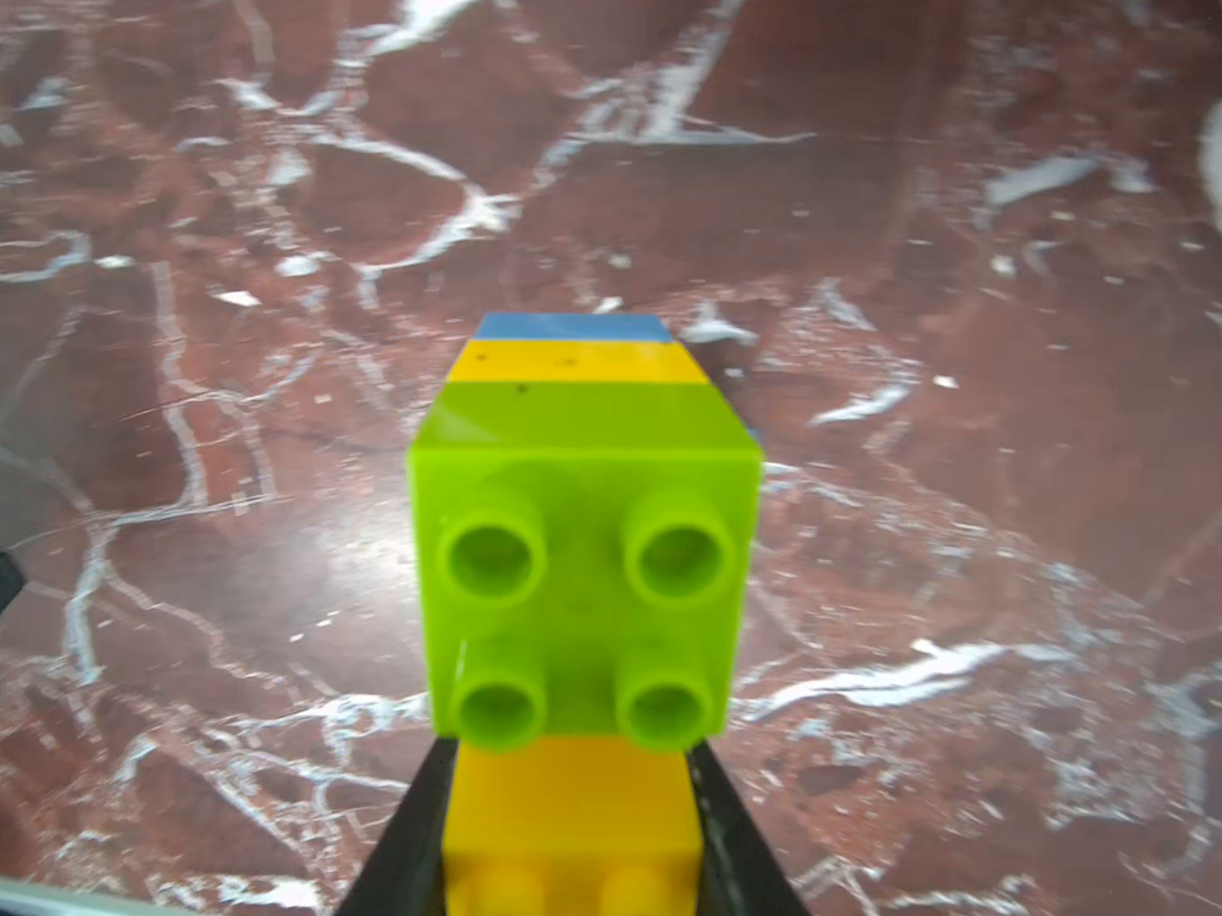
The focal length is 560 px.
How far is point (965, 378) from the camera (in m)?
0.202
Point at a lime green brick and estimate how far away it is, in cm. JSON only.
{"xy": [581, 488], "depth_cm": 5.7}
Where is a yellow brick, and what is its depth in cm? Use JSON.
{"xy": [571, 845], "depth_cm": 6.5}
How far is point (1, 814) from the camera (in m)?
0.286
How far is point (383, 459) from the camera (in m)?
0.227
